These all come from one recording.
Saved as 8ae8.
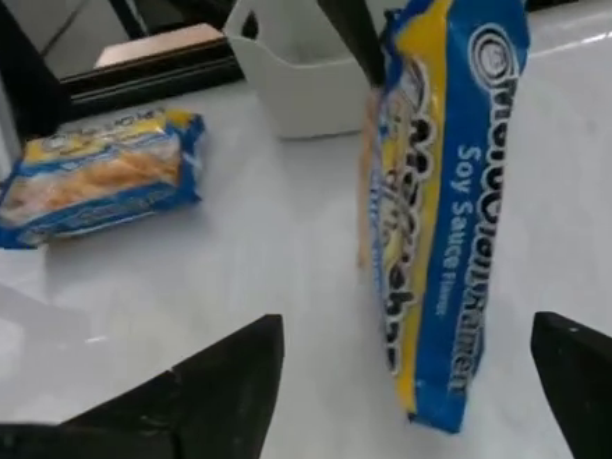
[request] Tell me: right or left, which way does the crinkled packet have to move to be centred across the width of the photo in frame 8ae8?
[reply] right
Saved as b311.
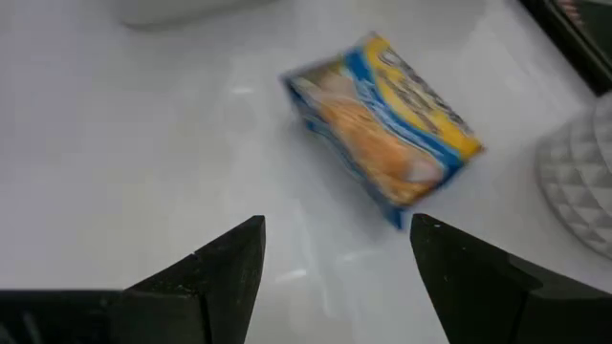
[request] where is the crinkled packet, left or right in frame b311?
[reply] right
